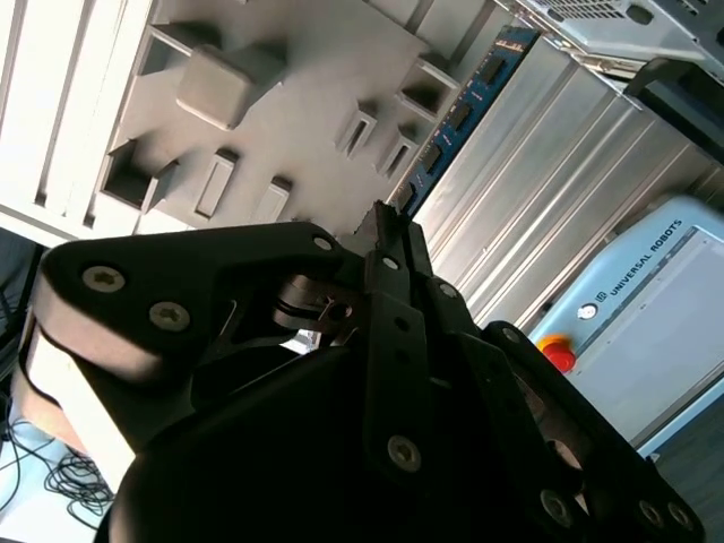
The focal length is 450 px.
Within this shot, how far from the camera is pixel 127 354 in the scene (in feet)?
0.227

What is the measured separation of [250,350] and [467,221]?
31.3cm

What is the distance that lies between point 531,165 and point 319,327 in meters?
0.307

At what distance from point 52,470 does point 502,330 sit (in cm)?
190.8

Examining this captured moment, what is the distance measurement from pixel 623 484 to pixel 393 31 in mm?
307

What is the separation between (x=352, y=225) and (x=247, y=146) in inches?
4.18

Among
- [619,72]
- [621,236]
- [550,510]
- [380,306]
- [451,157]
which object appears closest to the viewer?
[550,510]

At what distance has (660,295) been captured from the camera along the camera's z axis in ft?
1.308

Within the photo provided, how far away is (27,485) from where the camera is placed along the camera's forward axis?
5.174 feet

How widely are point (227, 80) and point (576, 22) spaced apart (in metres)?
0.186

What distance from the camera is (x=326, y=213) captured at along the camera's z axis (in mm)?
377

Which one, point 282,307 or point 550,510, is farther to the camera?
point 282,307

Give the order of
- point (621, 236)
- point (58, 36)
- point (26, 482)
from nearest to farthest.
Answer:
1. point (58, 36)
2. point (621, 236)
3. point (26, 482)

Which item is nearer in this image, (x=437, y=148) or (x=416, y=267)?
(x=416, y=267)

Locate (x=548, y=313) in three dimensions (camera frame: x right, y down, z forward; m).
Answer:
(0.169, 0.042, 0.404)

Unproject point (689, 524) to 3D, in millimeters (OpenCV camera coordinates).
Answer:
(62, 49, 84)

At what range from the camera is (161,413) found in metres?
0.071

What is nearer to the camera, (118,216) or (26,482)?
(118,216)

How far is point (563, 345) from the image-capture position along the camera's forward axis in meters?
0.404

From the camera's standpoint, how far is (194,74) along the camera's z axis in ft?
0.639

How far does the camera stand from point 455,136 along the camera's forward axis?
0.157m

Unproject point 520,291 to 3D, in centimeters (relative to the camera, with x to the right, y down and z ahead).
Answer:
(15.2, 2.2, 42.6)

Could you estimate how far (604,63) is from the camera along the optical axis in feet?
0.905
